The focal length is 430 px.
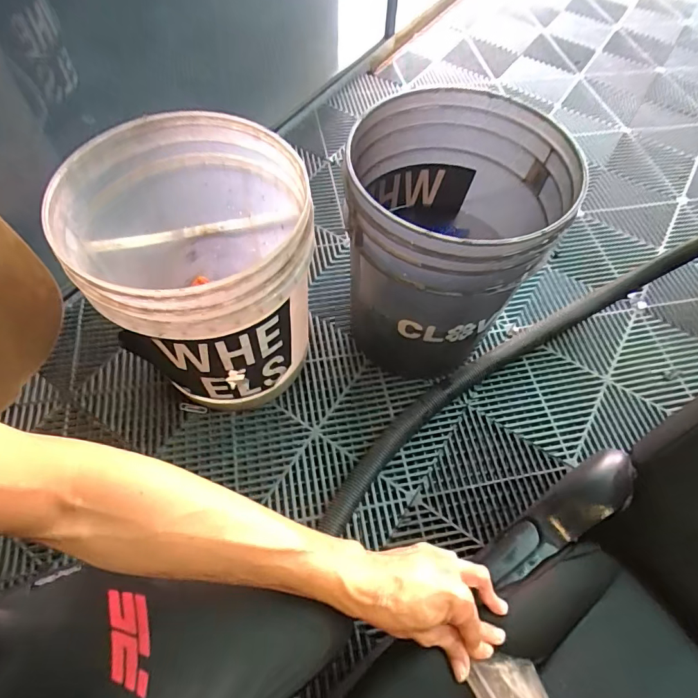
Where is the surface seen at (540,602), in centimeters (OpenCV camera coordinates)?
(20.0, 26.5, 44.6)

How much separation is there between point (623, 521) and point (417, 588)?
25.4 cm

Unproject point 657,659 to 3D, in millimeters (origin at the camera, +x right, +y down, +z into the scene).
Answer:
(312, 313, 431)

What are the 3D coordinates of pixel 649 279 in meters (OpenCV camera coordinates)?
(0.583, -0.135, 0.828)

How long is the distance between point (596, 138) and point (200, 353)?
3.738ft

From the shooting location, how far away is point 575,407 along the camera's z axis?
77.8 cm

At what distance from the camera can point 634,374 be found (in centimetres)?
81.3

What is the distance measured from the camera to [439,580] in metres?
0.375

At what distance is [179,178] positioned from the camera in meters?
0.671

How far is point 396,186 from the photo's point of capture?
0.754 m

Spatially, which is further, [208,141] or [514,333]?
[514,333]

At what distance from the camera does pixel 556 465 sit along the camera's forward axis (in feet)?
2.381

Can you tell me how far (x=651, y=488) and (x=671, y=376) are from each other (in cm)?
48.5

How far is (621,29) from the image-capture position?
1349mm

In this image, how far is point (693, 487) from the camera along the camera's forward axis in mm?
420

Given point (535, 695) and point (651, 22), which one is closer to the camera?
point (535, 695)

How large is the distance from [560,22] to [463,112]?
3.564 feet

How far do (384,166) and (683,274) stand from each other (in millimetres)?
693

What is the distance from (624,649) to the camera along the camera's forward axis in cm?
43.5

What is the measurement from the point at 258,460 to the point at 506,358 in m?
0.492

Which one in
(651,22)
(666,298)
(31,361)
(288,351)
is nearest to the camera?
(288,351)

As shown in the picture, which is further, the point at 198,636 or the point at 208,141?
the point at 208,141

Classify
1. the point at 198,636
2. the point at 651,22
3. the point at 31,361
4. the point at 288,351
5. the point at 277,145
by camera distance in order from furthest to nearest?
1. the point at 651,22
2. the point at 31,361
3. the point at 288,351
4. the point at 277,145
5. the point at 198,636
